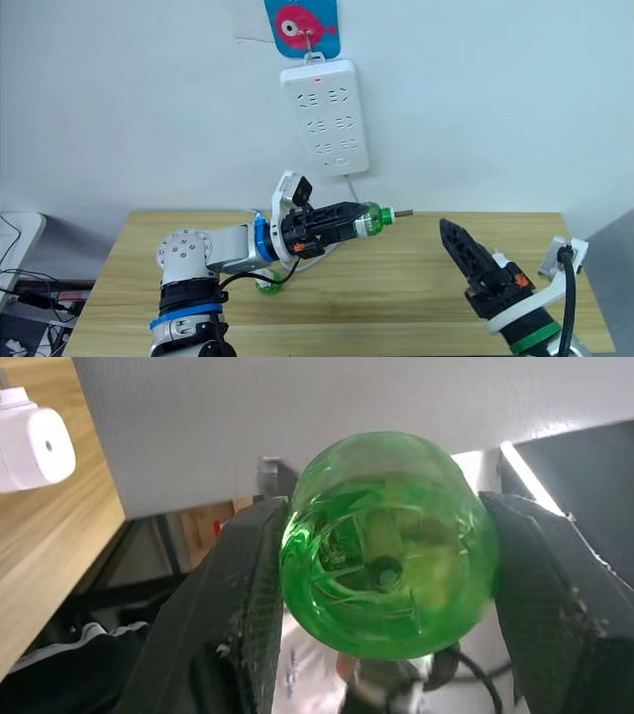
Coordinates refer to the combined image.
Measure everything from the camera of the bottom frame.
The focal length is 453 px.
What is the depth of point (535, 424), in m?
0.876
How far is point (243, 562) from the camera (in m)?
0.072
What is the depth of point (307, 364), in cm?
72.9
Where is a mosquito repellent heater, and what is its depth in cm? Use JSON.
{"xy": [22, 444], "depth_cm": 31.8}
